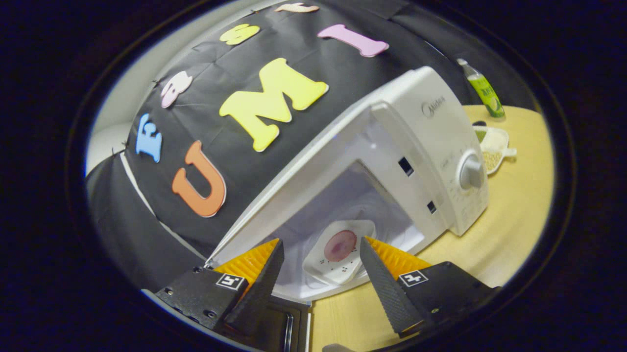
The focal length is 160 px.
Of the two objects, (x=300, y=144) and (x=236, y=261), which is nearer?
(x=236, y=261)

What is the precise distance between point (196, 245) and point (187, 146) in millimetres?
646

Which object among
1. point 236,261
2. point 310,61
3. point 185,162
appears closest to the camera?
point 236,261

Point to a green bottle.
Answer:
(484, 89)

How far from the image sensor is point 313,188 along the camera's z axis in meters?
0.136

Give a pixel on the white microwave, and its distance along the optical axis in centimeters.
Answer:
(441, 146), 9.7 centimeters

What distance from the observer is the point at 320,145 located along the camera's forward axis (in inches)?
4.83

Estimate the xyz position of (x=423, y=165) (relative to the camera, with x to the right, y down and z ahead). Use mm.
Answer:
(101, -15, 120)

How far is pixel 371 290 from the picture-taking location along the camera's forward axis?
0.634ft

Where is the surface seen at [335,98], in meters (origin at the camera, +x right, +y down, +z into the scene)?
(0.067, -0.316, 0.466)

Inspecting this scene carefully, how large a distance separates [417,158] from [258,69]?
2.158ft

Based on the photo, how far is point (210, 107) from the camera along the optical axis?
0.472m

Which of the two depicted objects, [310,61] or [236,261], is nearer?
[236,261]

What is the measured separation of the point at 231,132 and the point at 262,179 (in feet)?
0.801

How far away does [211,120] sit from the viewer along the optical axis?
0.495 metres

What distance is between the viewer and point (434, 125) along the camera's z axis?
9.0cm

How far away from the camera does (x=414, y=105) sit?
87mm

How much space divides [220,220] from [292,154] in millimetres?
482

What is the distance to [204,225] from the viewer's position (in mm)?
616
